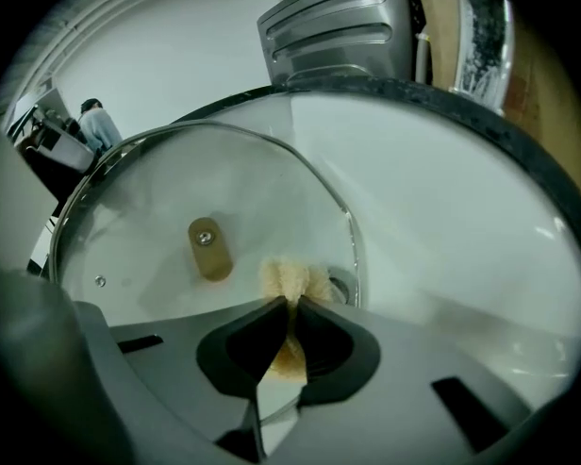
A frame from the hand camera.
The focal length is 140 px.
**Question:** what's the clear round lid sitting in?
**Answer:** The white basin with a dark rim

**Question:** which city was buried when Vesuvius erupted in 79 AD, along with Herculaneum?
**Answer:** Pompeii

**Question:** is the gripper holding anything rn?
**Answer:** Yes, it's pinching a pale yellow sponge.

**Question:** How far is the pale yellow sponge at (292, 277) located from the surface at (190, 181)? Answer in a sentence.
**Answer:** The direct distance between the pale yellow sponge at (292, 277) and the surface at (190, 181) works out to 18 centimeters.

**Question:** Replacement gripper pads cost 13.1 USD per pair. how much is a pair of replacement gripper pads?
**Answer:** 13.1 USD

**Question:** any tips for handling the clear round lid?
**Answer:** Grip gently, glass may break

